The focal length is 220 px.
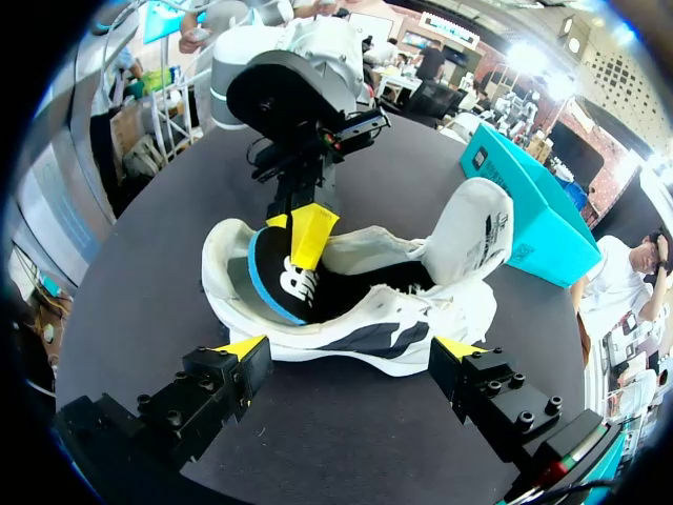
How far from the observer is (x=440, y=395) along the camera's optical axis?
190 mm

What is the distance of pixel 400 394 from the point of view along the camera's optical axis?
0.610 feet

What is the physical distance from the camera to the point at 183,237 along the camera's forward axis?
0.743ft

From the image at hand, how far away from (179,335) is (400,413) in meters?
0.235

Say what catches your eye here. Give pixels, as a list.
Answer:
- shoe (368, 339)
- insole (282, 282)

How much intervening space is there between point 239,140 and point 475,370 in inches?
19.93

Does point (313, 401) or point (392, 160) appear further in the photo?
point (392, 160)

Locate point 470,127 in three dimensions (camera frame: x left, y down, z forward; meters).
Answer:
(-1.000, -1.093, 1.415)

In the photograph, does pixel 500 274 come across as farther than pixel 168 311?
Yes

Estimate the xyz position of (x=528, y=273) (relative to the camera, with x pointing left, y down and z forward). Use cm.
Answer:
(-35.6, 2.9, 33.8)

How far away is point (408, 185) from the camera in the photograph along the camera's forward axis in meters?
0.389

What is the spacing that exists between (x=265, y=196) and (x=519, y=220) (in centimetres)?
40.0

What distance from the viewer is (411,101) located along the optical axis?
3.974ft

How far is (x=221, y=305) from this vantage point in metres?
0.130

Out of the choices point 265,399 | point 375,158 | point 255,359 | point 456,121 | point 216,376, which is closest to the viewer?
point 216,376

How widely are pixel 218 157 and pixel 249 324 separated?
0.355 metres

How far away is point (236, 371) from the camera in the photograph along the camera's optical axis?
0.218ft

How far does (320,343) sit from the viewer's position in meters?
0.133
